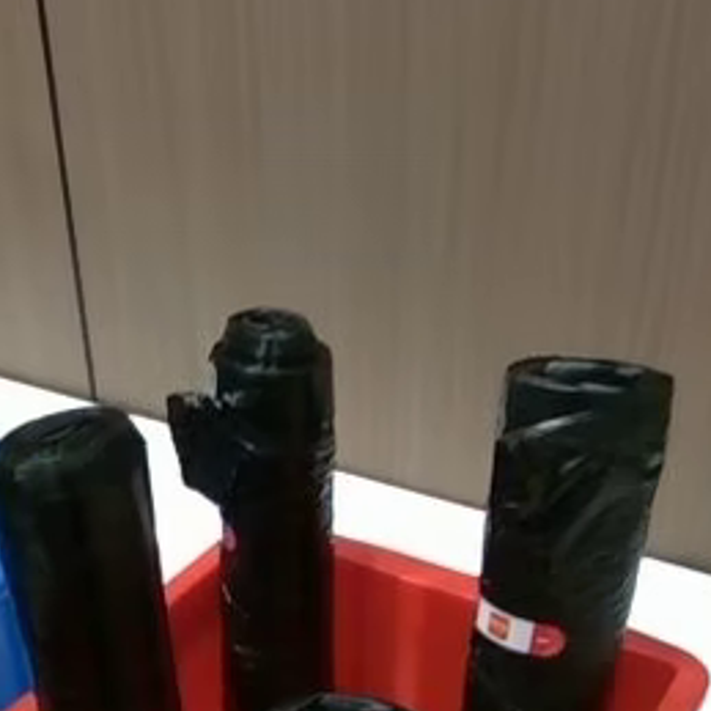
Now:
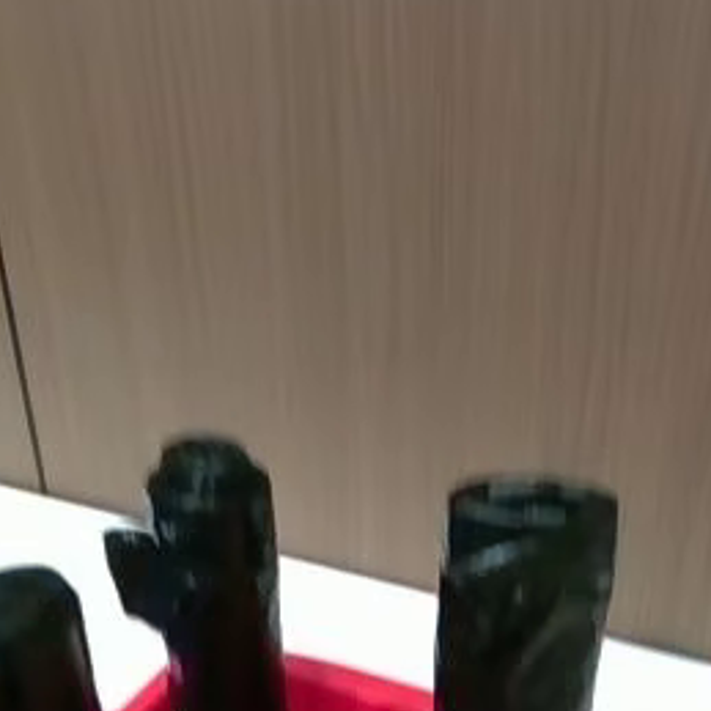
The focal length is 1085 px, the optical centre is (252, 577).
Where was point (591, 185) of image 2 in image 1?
[660, 89]
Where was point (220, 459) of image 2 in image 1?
[285, 328]
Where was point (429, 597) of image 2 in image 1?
[471, 510]
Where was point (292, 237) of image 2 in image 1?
[355, 140]
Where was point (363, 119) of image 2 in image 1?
[434, 19]
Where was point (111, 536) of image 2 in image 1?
[173, 399]
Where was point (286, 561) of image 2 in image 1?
[337, 464]
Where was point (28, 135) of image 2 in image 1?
[96, 32]
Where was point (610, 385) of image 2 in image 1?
[666, 297]
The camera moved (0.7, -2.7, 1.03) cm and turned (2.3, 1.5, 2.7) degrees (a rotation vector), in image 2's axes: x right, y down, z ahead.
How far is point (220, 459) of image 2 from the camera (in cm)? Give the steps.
In image 1: (285, 328)
Lens distortion: small
With the camera's turn undone = (285, 328) rotated by (-2.3, -1.5, -2.7) degrees = (246, 373)
Parallax in y = 373 - 459 = -86 px
Pixels from centre = 373 - 577 = -204 px
Depth = (focal length · move down - pixels from centre · move ahead) / parallax = (1085 · (-2.7) - (-204) · 1.03) / (-86) = (-2929.5 - (-210.12)) / (-86) = -2719.38 / (-86) = 31.6 cm
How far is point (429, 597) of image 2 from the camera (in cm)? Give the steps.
In image 1: (471, 510)
Lens distortion: small
With the camera's turn undone = (471, 510) rotated by (-2.3, -1.5, -2.7) degrees = (439, 544)
Parallax in y = 544 - 597 = -53 px
Pixels from centre = 544 - 577 = -33 px
Depth = (focal length · move down - pixels from centre · move ahead) / parallax = (1085 · (-2.7) - (-33) · 1.03) / (-53) = (-2929.5 - (-33.99)) / (-53) = -2895.51 / (-53) = 54.6 cm
